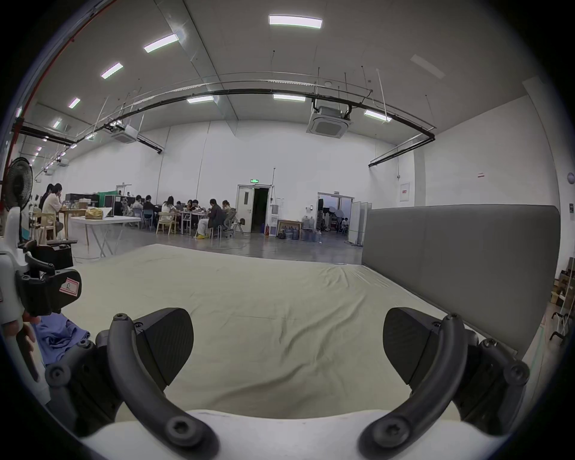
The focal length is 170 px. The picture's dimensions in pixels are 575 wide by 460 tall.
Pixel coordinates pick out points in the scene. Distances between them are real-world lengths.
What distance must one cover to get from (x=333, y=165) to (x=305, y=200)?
7.031 ft

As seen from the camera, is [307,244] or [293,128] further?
[293,128]

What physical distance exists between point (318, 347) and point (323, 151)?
804.0 centimetres

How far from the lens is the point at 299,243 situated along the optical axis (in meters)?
6.144

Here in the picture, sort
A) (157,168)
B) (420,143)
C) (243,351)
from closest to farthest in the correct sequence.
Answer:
1. (243,351)
2. (420,143)
3. (157,168)

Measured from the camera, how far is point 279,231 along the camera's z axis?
6939 mm

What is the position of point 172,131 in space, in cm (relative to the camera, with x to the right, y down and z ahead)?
(-603.2, -520.2, 665.8)

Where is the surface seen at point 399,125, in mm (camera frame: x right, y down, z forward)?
(4873, -4554, 5379)

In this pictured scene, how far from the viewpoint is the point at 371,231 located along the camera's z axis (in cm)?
132.1

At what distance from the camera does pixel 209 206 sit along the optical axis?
7138 millimetres

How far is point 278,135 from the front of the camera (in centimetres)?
705.0

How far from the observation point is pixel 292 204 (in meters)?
7.339

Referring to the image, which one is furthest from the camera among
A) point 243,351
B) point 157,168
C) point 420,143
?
point 157,168

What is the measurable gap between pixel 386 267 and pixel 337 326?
774 millimetres

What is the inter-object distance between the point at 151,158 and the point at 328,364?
10.546 meters

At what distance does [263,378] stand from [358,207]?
279.68 inches

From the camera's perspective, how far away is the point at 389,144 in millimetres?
7282

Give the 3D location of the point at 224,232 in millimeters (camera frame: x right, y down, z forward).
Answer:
(-2156, 64, 5638)

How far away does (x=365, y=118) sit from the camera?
18.812 feet

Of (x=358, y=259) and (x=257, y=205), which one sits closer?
(x=358, y=259)

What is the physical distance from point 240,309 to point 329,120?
4.366 m

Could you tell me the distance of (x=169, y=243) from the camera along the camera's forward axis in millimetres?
3590
